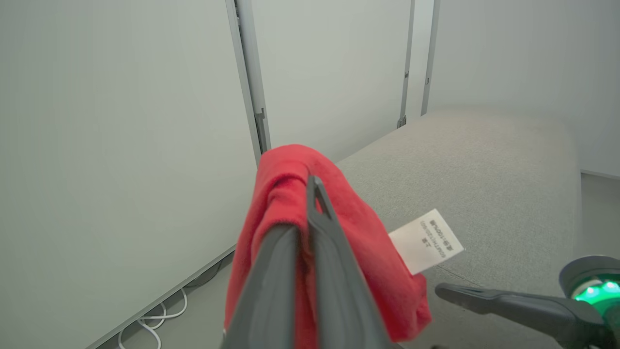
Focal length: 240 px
Of pixel (312, 124) and pixel (420, 62), the more distant from the viewpoint is pixel (420, 62).
Pixel (517, 112) has a depth from the camera of 100.4 cm.
Seen from the camera, pixel (132, 182) lies at a depth of 53.5 cm.
The camera sees pixel (397, 95) at a depth of 141.1 cm.
Measured from the camera, pixel (485, 158) is 59.2 cm away.
Pixel (495, 44) lies at roughly 104.8 cm from the camera.
A straight line from pixel (132, 182) to pixel (495, 44) would be 148.4 cm long.
